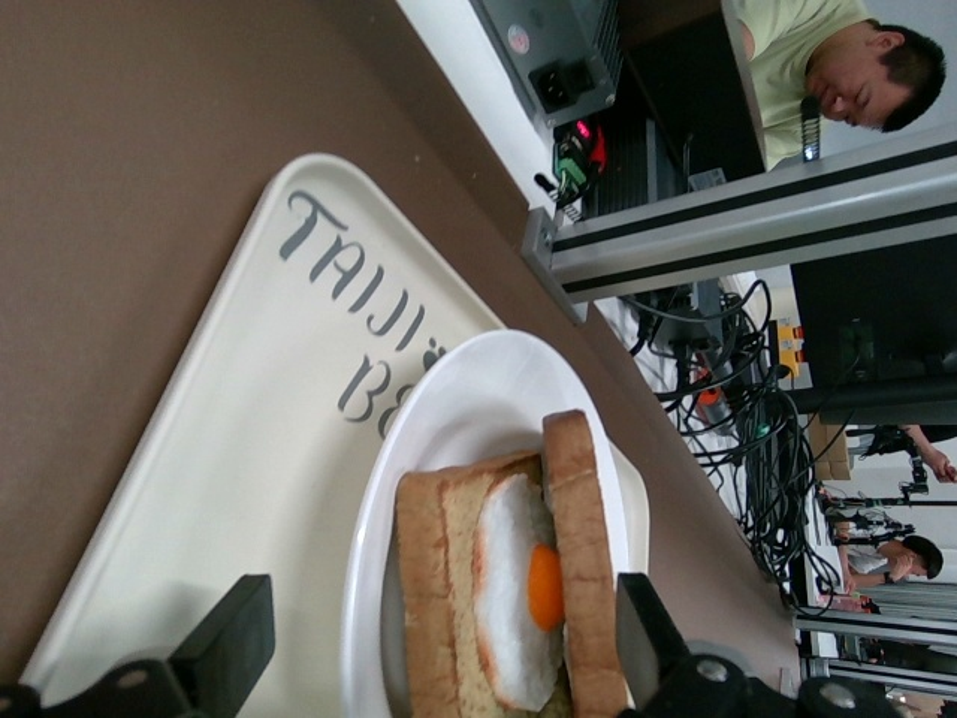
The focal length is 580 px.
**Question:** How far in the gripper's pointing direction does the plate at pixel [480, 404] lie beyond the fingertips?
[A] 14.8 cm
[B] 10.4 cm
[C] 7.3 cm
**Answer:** [B]

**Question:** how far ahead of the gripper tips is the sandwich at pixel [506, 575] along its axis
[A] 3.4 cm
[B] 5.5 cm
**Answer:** [B]

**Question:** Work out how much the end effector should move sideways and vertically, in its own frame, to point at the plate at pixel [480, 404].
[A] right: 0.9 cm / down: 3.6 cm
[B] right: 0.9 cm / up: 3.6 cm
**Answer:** [B]

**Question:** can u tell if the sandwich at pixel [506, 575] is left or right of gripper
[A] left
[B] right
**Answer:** [B]

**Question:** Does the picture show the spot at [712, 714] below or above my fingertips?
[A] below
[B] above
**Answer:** [A]

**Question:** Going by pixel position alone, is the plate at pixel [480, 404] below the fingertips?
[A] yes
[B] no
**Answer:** [B]

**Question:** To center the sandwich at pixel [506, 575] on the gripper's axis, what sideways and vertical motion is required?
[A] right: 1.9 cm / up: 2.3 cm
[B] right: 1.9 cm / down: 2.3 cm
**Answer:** [B]

